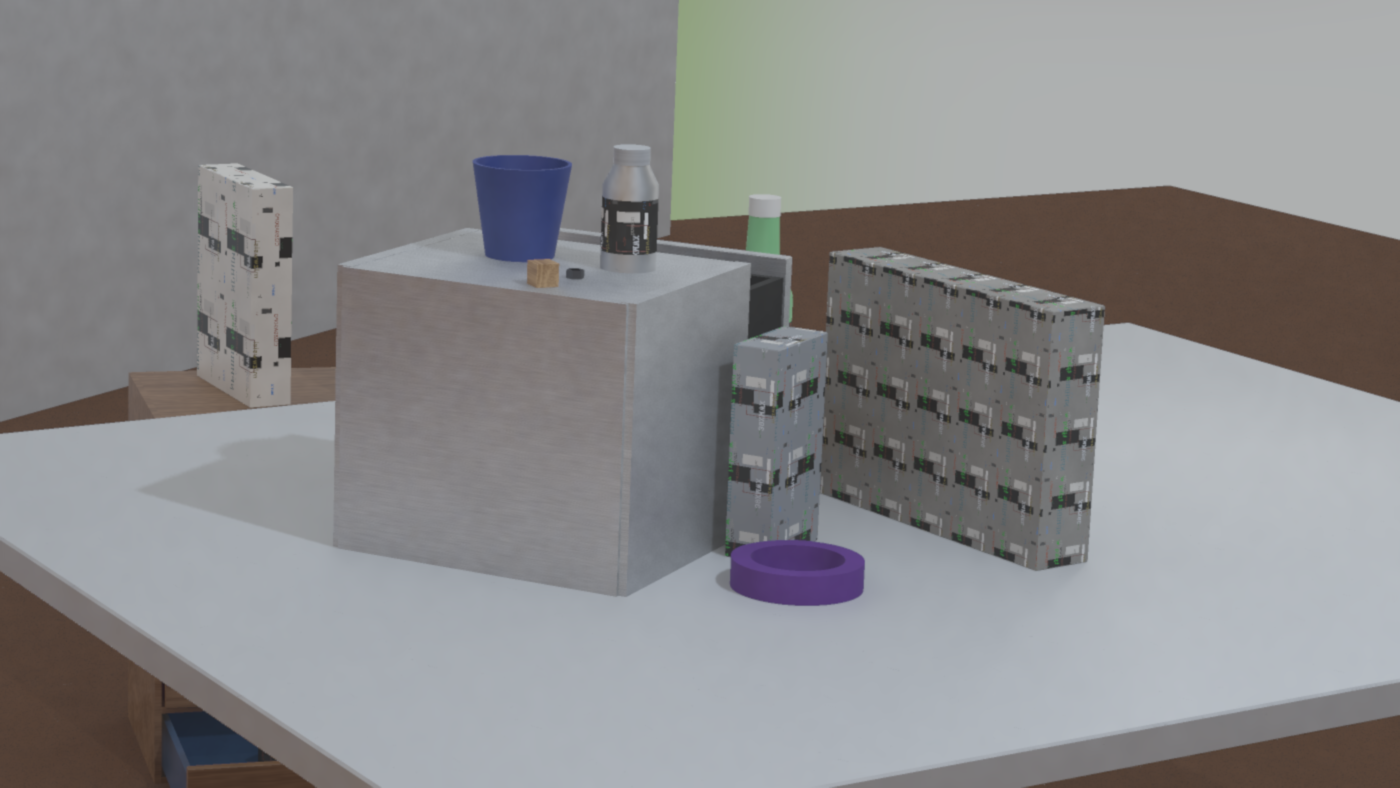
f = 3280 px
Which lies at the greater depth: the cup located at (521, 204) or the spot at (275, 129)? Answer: spot at (275, 129)
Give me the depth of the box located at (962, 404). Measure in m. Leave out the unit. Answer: 2.75
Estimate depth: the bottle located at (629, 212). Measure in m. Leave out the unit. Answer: 2.64
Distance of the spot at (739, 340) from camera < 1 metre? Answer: no
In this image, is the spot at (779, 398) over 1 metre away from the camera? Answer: yes
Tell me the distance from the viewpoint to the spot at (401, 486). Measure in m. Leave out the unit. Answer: 2.64
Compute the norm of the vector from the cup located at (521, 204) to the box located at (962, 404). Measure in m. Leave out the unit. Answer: 0.41
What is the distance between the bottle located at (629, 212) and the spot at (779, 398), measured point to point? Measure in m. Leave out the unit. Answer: 0.19
